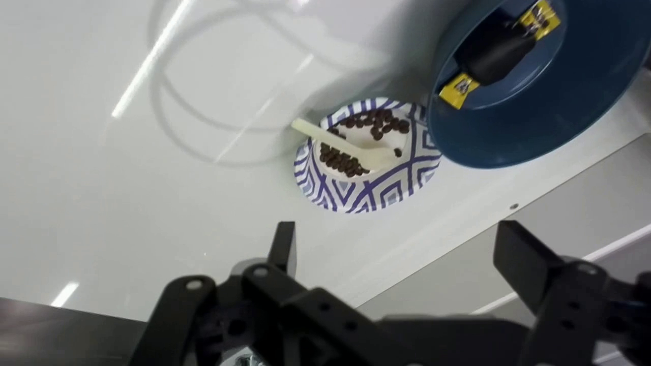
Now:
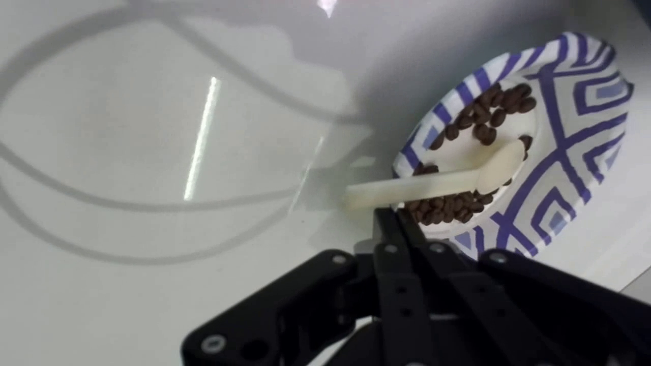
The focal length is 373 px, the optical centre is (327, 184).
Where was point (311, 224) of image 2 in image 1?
[240, 147]
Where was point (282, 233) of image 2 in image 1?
[220, 147]
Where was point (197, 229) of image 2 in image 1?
[170, 127]
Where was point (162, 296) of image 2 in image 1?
[129, 163]
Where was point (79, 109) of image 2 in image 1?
[134, 36]
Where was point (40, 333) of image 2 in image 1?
[36, 162]
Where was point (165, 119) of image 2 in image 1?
[179, 57]
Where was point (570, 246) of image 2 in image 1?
[395, 219]
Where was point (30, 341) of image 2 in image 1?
[26, 166]
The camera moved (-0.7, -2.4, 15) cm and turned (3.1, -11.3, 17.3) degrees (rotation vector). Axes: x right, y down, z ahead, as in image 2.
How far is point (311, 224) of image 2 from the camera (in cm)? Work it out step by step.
Match in image 1: (240, 147)
Lens distortion: small
Without the rotation = (240, 147) rotated by (-3.1, 11.3, -17.3) degrees = (310, 184)
Shift in y = 184 - 224 = -40 px
Pixels from centre = 184 - 184 = 0 px
Depth = (focal length * move down - pixels from centre * move ahead) / shift = (373 * (-2.4) - 0 * 15) / (-40) = (-895.2 - 0) / (-40) = -895.2 / (-40) = 22.4 cm
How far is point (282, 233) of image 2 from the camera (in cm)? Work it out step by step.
Match in image 1: (220, 147)
Lens distortion: small
Without the rotation = (220, 147) rotated by (-3.1, 11.3, -17.3) degrees = (293, 189)
Shift in y = 189 - 233 = -44 px
Pixels from centre = 189 - 184 = 5 px
Depth = (focal length * move down - pixels from centre * move ahead) / shift = (373 * (-2.4) - 5 * 15) / (-44) = (-895.2 - 75) / (-44) = -970.2 / (-44) = 22.1 cm
